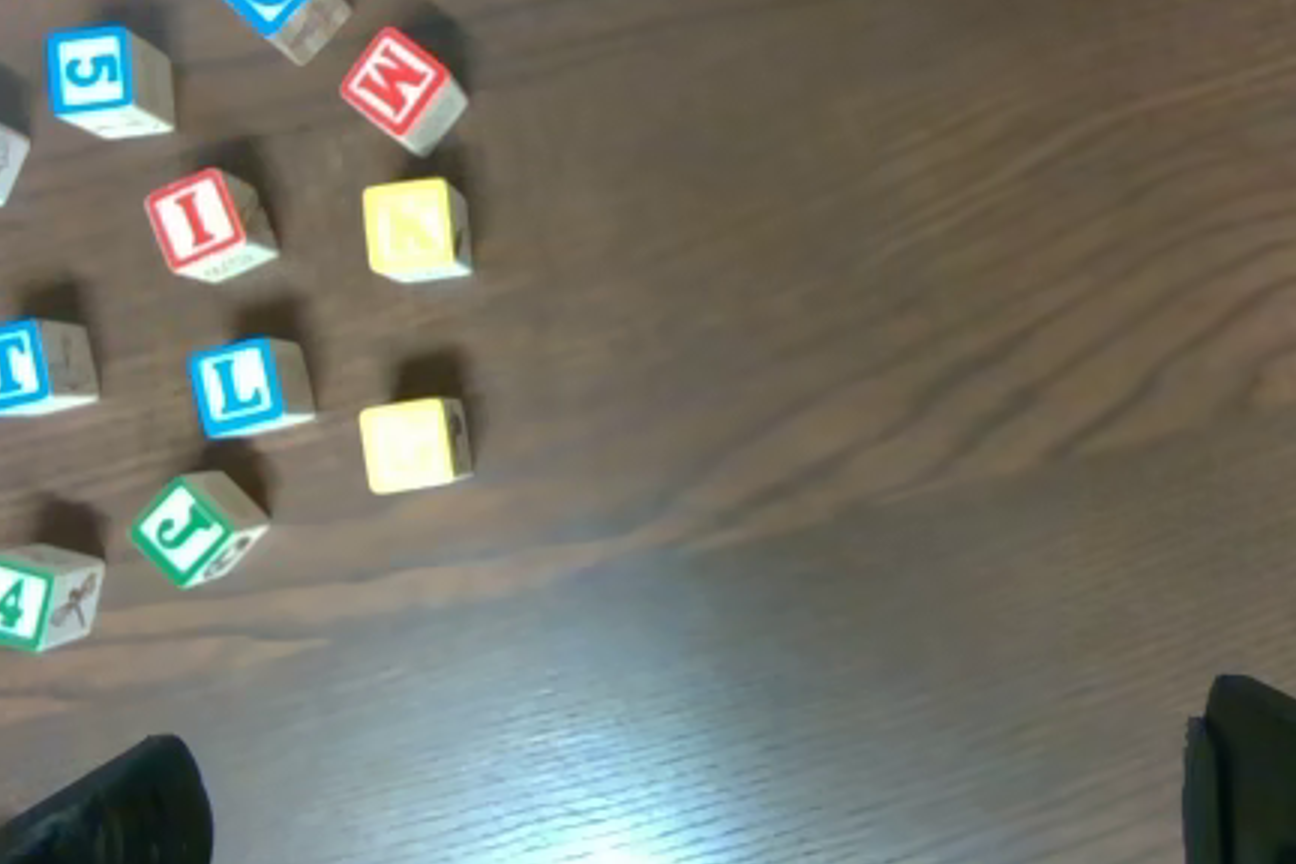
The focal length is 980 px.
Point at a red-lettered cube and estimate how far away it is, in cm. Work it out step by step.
Pixel: (208, 214)
Opposite edges: (192, 178), (230, 273)
Size in the image = sqrt((230 - 192)^2 + (273 - 178)^2) = 102 px
Actual size ≈ 3.5 cm
Depth = focal length * actual size / size in the image = 980 * 3.5 / 102 = 33.6 cm
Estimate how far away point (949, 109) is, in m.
0.366
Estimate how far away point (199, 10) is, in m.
0.377
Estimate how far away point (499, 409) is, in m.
0.374
